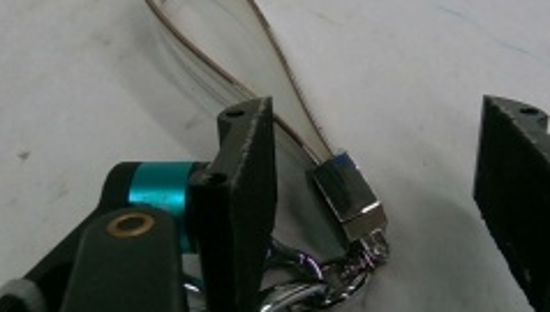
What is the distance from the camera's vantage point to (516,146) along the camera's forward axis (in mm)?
78

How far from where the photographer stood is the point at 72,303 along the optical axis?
57 millimetres

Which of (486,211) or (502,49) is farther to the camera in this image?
(502,49)

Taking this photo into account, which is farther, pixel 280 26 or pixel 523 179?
pixel 280 26

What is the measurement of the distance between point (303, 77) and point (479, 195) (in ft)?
0.167

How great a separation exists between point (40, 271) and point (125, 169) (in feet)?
0.064

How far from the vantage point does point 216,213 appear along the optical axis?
7.0 cm

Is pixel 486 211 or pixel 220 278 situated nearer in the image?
pixel 220 278

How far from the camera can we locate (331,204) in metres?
0.091

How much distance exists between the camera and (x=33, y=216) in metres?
0.110

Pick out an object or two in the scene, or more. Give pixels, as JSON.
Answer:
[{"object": "key ring", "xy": [310, 294]}]

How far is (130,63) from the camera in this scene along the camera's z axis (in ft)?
0.424

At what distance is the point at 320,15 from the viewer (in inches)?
5.29

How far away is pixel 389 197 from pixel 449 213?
0.013 metres

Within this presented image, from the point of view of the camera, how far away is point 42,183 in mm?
114

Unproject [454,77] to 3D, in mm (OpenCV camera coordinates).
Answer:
(45, -20, 122)

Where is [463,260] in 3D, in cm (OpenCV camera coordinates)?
(3.9, 2.2, 10.0)

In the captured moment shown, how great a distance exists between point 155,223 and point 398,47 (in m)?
0.084
